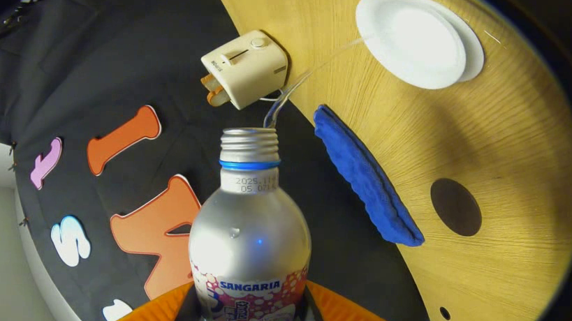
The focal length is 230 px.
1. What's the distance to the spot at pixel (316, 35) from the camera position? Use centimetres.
30.0
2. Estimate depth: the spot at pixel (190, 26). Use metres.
0.508
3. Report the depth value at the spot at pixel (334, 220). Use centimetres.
50.7
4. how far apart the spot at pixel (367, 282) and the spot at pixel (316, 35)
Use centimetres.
59.1
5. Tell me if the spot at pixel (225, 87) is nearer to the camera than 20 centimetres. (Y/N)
N
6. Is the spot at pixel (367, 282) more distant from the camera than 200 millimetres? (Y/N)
Y
